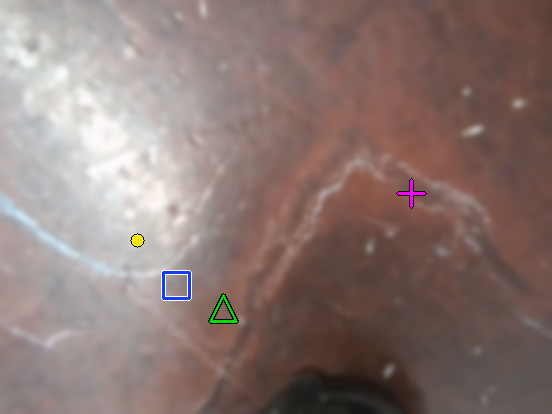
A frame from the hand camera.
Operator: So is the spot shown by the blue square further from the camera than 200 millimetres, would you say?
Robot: no
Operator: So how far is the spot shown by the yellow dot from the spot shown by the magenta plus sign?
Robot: 44 millimetres
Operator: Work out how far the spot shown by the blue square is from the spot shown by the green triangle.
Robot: 8 millimetres
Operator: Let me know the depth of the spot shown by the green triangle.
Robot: 93 millimetres
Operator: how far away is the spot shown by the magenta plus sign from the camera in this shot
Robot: 83 millimetres
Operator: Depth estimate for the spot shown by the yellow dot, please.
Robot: 90 millimetres
